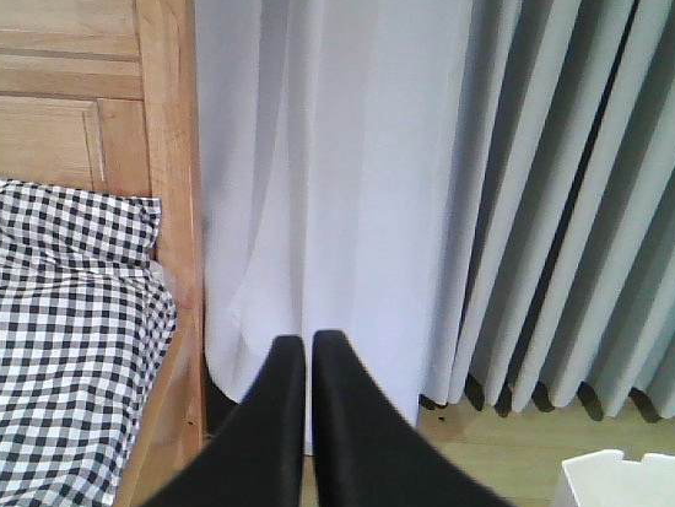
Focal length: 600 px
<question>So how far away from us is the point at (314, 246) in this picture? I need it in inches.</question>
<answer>The depth is 39in.</answer>
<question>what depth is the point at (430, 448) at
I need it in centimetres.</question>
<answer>It's roughly 8cm from the lens.</answer>
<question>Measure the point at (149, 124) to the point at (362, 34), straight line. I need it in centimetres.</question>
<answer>Somewhere around 33cm.</answer>
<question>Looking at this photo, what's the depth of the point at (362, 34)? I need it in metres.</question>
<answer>Depth: 0.88m.</answer>
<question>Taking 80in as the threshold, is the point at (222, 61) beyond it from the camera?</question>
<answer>no</answer>
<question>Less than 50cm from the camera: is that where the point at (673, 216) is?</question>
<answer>no</answer>
